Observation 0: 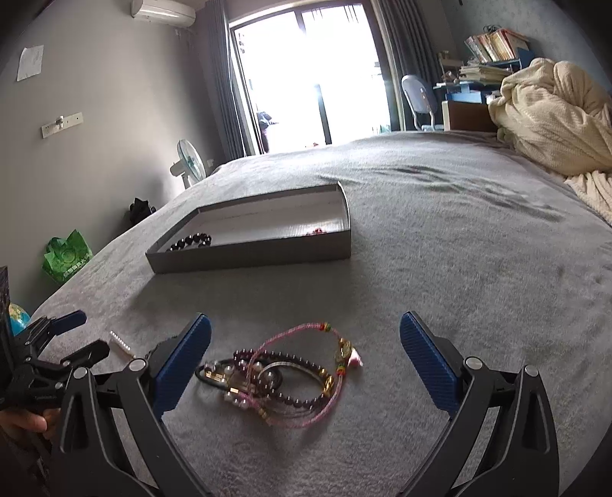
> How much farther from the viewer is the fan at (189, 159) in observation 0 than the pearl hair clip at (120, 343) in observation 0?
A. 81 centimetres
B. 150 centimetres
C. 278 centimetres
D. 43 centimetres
B
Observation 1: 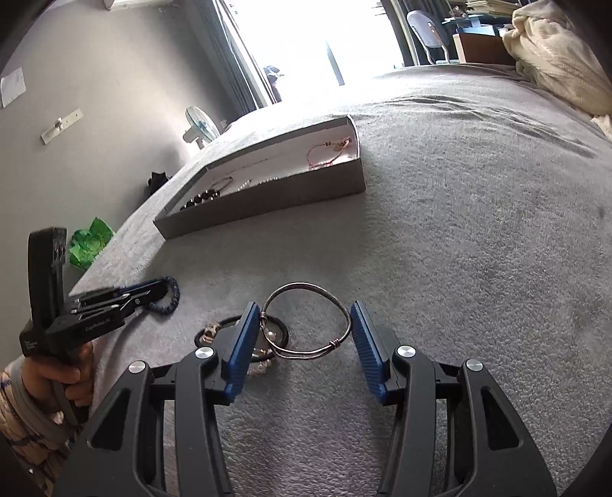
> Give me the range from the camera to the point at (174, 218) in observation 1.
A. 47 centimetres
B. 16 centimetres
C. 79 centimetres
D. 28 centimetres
D
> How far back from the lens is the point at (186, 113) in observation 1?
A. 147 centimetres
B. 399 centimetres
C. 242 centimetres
A
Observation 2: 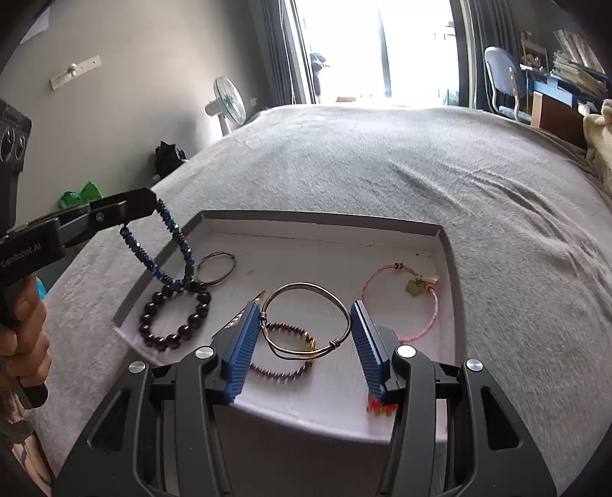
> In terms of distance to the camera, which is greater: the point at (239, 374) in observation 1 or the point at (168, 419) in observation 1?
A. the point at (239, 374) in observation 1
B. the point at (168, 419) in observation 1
B
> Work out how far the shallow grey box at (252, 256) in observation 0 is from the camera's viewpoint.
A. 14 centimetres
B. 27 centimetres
B
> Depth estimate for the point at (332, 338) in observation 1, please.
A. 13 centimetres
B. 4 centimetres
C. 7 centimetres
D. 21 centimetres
A
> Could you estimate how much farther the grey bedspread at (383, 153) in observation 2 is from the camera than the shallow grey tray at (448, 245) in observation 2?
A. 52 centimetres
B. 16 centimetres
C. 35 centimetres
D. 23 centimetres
D
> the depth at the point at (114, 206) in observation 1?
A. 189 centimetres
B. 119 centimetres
B
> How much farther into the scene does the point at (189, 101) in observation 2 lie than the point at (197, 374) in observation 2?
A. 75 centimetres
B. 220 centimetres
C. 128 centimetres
C
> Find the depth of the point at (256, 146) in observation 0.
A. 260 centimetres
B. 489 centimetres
A
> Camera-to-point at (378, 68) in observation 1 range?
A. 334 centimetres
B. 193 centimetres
B
